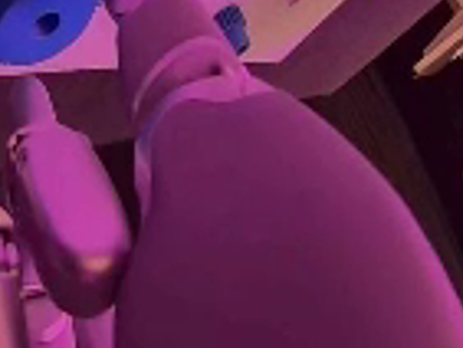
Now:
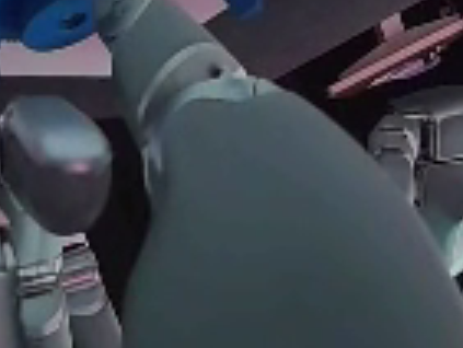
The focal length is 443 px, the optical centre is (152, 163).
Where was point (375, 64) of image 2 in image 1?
[457, 31]
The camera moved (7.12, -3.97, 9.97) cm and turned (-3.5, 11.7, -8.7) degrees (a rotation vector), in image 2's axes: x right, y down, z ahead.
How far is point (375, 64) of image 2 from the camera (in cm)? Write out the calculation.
Match in image 1: (457, 31)
Lens distortion: too large to triangulate
Depth by eye ≈ 145.2 cm
